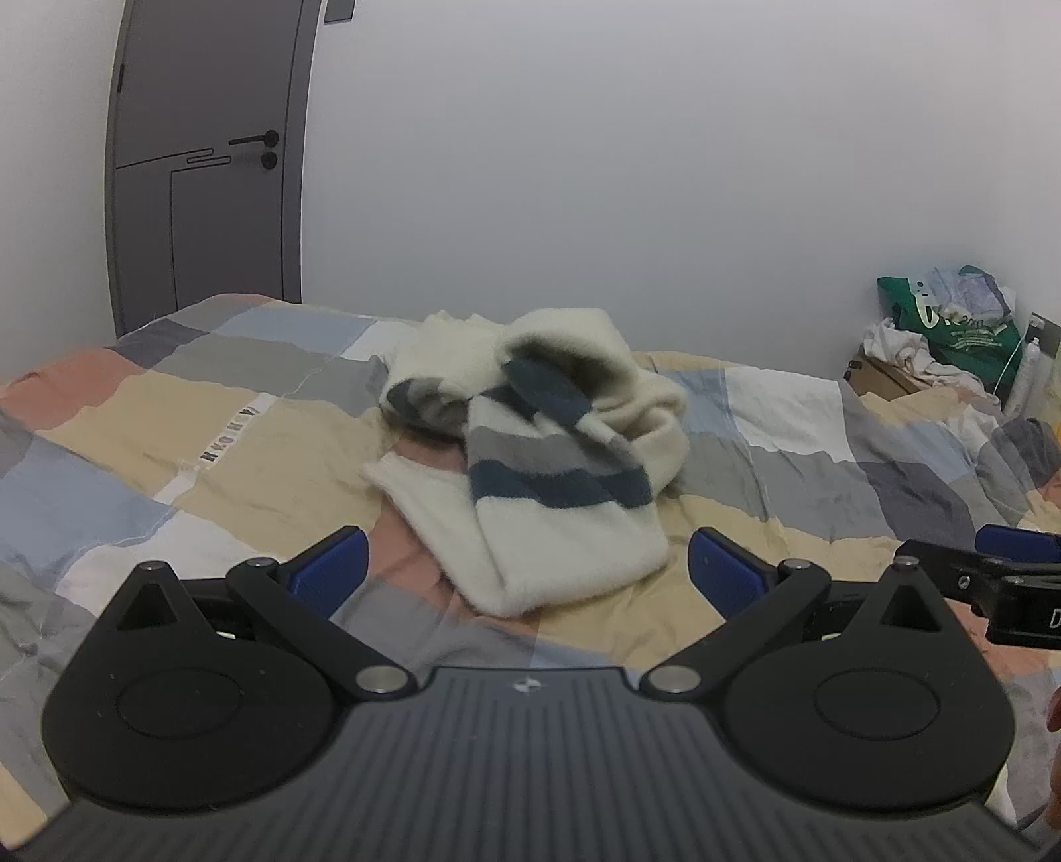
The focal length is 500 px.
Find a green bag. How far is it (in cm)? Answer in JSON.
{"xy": [949, 319], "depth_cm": 99.7}
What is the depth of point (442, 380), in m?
0.51
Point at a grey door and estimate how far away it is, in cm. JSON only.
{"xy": [199, 166], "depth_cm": 117.8}
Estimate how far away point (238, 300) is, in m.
0.89
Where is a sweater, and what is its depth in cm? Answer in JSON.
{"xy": [531, 465], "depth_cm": 46.8}
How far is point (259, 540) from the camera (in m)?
0.38
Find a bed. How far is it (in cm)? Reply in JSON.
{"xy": [219, 458], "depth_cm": 46.3}
